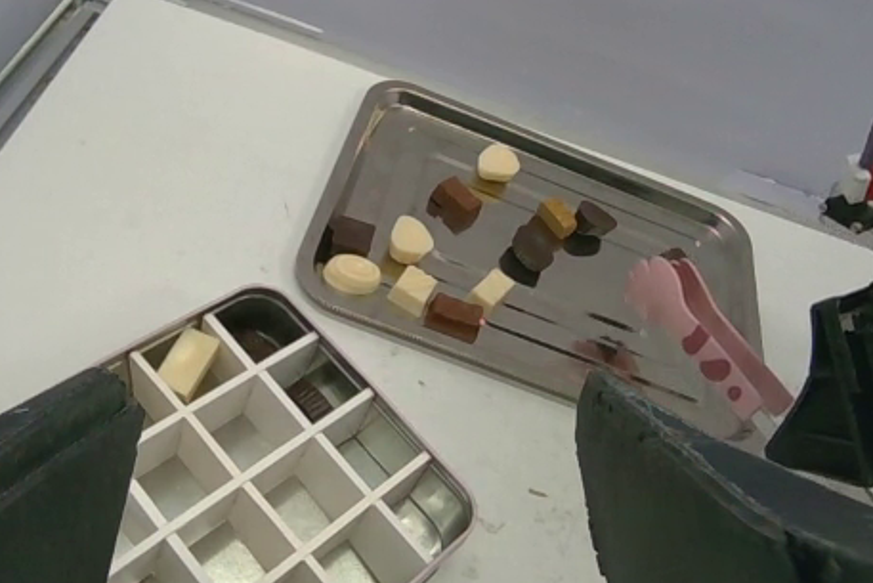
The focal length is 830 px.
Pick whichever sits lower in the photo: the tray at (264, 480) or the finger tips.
the tray at (264, 480)
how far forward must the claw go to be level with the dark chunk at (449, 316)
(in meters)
approx. 0.256 meters
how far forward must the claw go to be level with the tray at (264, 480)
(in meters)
approx. 0.107 meters
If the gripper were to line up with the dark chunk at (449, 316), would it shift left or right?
right
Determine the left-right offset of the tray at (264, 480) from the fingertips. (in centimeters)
5.2 centimeters to the left
